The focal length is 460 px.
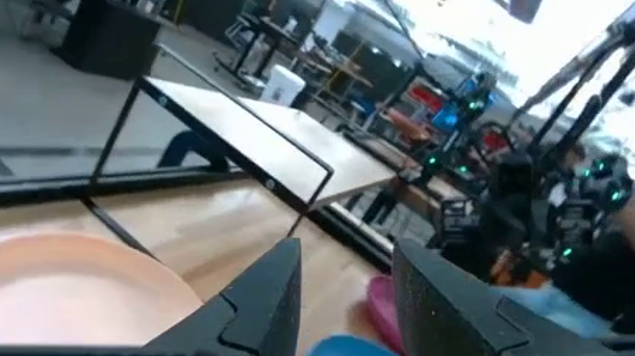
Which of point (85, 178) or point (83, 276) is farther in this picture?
point (85, 178)

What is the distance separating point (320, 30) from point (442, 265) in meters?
5.137

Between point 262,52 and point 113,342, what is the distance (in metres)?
5.060

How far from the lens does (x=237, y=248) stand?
0.560 meters

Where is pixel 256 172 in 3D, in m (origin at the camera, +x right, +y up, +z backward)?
(-0.051, 0.005, -0.382)

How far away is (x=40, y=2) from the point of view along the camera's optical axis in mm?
3474

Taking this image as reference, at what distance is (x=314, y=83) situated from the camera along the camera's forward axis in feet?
16.602

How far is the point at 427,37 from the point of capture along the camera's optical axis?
4.756 metres

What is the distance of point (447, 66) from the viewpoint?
15.650 ft

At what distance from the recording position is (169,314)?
38.6 centimetres

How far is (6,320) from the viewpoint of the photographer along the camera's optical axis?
0.292 m

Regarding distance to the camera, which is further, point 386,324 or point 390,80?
point 390,80

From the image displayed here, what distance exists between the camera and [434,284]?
3.15 inches

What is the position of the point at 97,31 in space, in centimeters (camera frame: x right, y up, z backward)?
(-164.3, 109.5, -337.3)

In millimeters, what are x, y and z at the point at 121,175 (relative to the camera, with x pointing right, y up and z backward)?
(-223, 3, -515)

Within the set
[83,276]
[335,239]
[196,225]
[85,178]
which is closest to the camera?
[83,276]

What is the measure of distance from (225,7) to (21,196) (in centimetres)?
510.7

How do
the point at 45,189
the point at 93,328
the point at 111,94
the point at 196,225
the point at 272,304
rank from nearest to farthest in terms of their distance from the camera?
1. the point at 272,304
2. the point at 93,328
3. the point at 45,189
4. the point at 196,225
5. the point at 111,94

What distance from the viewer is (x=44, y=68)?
10.146 feet

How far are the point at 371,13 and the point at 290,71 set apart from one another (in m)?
1.060

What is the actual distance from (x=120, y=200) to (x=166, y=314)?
177 millimetres

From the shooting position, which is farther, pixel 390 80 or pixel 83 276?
pixel 390 80

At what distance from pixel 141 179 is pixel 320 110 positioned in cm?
463.7
